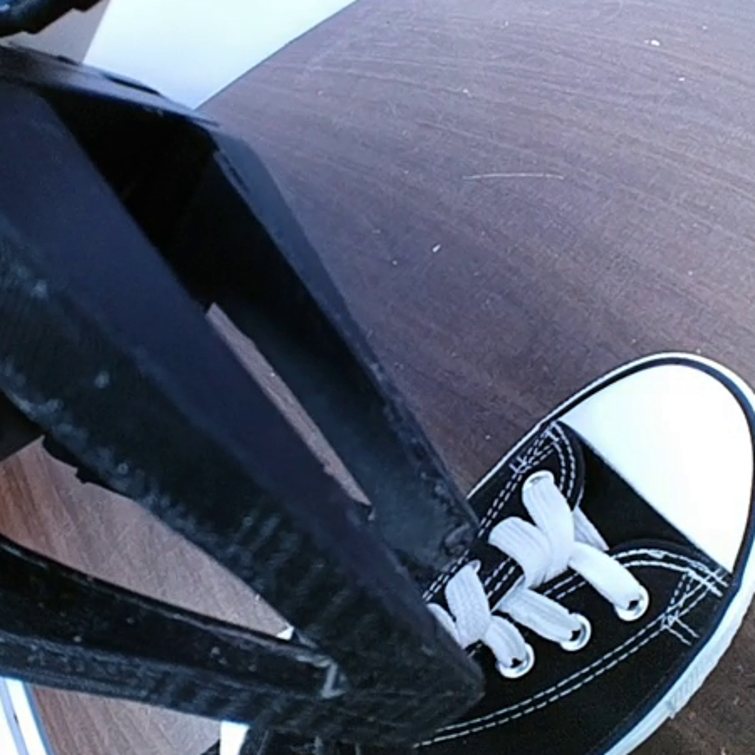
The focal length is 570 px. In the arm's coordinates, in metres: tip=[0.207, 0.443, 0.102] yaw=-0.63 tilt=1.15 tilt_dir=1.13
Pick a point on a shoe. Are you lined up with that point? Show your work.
Shoe: at (598, 594)
Going straight down, the gripper lands at: (338, 668)
Gap right in the image ≈ 0.050 m
Gap up in the image ≈ 0.018 m
Image right, in the arm's axes = (cos(yaw), sin(yaw)) = (cos(-0.63), sin(-0.63)) = (0.808, -0.589)
Image up, in the arm's axes = (-sin(yaw), cos(yaw)) = (0.589, 0.808)
Move = gap right × image right + gap up × image up = 0.050 × (0.808, -0.589) + 0.018 × (0.589, 0.808) = (0.051, -0.015) m
Target = tip + move = (0.207, 0.443) + (0.051, -0.015) = (0.258, 0.428) m
Distance to move = √(0.051² + (-0.015)²) = 0.053 m
Lined up (within 0.02 m)? 0.053 ≥ 0.02, so no
